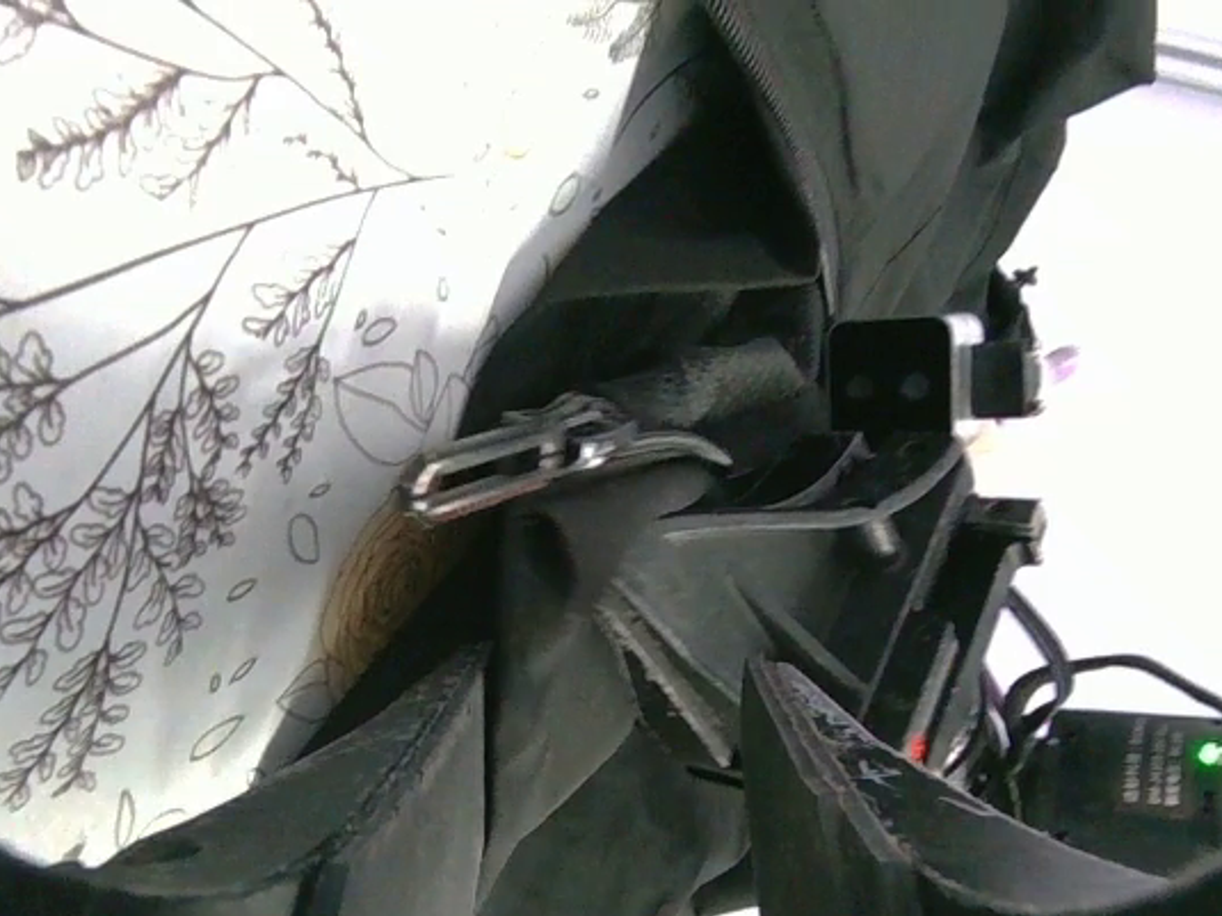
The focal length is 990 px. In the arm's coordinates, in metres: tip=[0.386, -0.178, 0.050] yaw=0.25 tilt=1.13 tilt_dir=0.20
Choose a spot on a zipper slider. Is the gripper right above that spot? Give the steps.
Zipper slider: pixel (574, 439)
Spot straight below the gripper: (407, 589)
Error right in the image ≈ 0.034 m
Error up in the image ≈ 0.010 m
Image right, in the arm's axes = (cos(yaw), sin(yaw)) = (cos(0.25), sin(0.25)) = (0.969, 0.247)
Image up, in the arm's axes = (-sin(yaw), cos(yaw)) = (-0.247, 0.969)
Move = error right * image right + error up * image up = 0.034 * (0.969, 0.247) + 0.010 * (-0.247, 0.969) = (0.030, 0.018) m
Goal = tip + move = (0.386, -0.178) + (0.030, 0.018) = (0.416, -0.160) m
Distance to move = sqrt(0.030^2 + 0.018^2) = 0.035 m
Lined up (within 0.02 m)? 0.035 >= 0.02, so no
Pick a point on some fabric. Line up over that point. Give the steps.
Fabric: pixel (115, 252)
Spot straight below the gripper: (407, 589)
Error right in the image ≈ -0.021 m
Error up in the image ≈ 0.078 m
Image right, in the arm's axes = (cos(yaw), sin(yaw)) = (cos(0.25), sin(0.25)) = (0.969, 0.247)
Image up, in the arm's axes = (-sin(yaw), cos(yaw)) = (-0.247, 0.969)
Move = error right * image right + error up * image up = -0.021 * (0.969, 0.247) + 0.078 * (-0.247, 0.969) = (-0.040, 0.070) m
Goal = tip + move = (0.386, -0.178) + (-0.040, 0.070) = (0.346, -0.108) m
Distance to move = sqrt((-0.040)^2 + 0.070^2) = 0.081 m
Lined up already (within 0.02 m)? 0.081 >= 0.02, so no
